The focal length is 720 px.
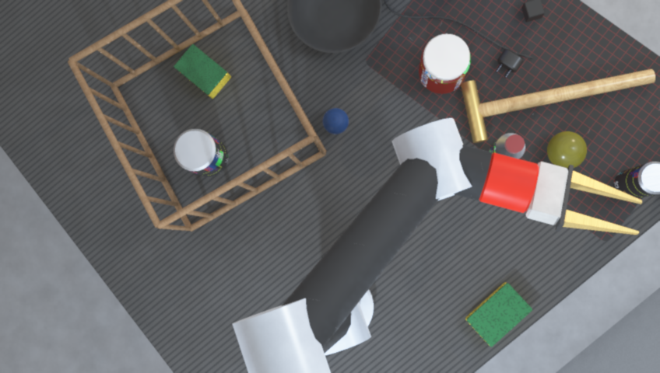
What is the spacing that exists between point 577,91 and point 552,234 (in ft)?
0.850

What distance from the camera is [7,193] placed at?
201.6 centimetres

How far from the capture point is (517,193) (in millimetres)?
943

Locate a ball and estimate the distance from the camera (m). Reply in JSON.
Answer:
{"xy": [335, 120], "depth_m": 1.291}

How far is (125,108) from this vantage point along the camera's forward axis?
4.441 feet

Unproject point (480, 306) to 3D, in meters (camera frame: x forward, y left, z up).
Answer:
(1.266, -0.264, -0.211)

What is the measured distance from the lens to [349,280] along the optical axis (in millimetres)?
851

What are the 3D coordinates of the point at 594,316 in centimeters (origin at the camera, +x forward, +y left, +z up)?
(186.4, -68.3, -33.7)

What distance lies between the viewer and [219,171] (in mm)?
1332

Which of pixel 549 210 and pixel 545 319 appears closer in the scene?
pixel 549 210

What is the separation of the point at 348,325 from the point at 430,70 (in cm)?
45.7

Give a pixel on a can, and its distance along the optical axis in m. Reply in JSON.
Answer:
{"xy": [640, 180], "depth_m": 1.158}

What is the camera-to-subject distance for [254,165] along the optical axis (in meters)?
1.344

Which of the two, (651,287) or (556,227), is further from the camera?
(651,287)

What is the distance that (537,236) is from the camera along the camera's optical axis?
129.3 centimetres

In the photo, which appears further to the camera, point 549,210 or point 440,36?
point 440,36

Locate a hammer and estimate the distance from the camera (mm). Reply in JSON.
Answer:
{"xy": [542, 98], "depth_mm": 1287}

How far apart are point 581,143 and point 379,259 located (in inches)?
21.44

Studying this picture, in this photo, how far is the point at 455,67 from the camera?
121.7cm

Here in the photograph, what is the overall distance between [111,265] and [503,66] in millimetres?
814
